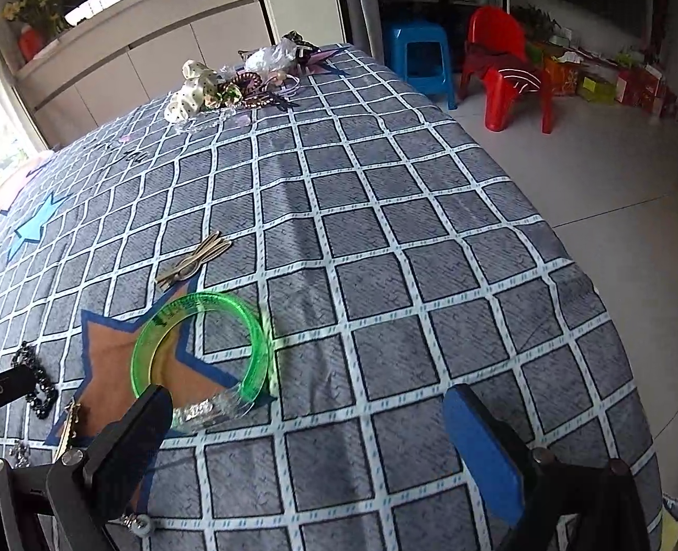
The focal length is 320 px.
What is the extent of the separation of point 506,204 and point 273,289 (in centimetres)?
16.5

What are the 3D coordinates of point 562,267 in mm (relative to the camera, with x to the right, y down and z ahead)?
(132, -7, 157)

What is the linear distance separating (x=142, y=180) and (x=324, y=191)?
194 millimetres

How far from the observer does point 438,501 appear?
0.10 meters

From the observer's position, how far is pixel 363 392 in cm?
13.6

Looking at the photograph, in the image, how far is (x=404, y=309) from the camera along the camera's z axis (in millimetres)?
160

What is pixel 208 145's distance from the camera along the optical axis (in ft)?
0.94

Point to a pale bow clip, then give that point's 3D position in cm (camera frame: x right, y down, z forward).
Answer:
(192,264), at (-9.4, -0.8, 19.4)

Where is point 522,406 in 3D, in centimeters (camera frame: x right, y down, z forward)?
(8.8, 5.9, 12.4)

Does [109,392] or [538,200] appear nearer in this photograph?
[109,392]

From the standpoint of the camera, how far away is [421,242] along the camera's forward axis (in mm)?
185

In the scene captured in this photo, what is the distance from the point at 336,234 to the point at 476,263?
0.277 feet

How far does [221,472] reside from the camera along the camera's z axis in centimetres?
11.8

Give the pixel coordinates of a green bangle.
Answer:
(200, 353)

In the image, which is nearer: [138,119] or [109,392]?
[109,392]

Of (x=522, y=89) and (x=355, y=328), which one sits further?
(x=522, y=89)

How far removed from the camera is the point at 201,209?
0.745 feet

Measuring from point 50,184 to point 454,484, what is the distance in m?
0.61

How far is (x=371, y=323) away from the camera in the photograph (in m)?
0.16
